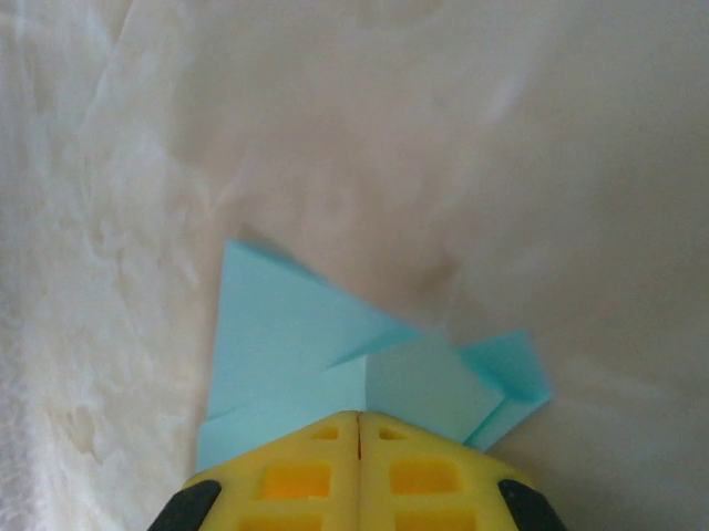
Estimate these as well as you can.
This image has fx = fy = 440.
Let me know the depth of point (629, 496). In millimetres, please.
That's 64 mm.
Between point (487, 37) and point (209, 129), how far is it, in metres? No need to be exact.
~0.08 m
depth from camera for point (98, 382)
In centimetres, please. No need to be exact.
I'd estimate 20 cm.
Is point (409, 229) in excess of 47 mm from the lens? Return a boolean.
true
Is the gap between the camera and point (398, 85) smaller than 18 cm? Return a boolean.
true
